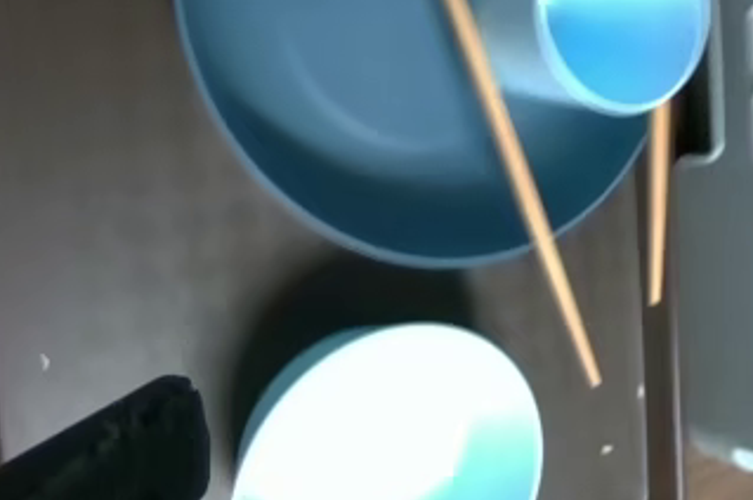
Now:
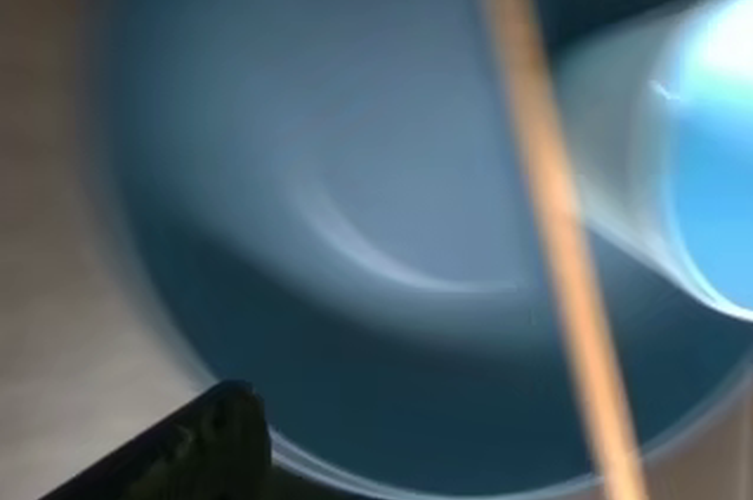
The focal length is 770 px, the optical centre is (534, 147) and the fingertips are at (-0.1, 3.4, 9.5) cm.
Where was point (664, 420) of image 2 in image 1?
[569, 216]
